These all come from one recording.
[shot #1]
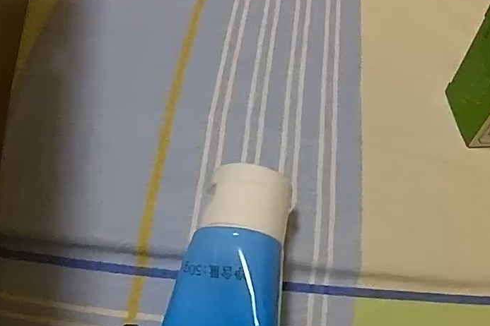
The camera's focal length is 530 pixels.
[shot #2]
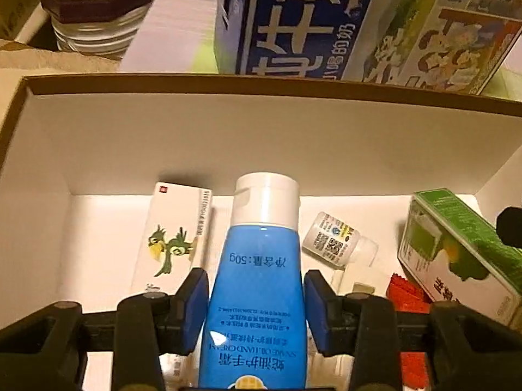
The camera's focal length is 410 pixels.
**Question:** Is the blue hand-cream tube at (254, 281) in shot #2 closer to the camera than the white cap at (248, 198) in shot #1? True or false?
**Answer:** true

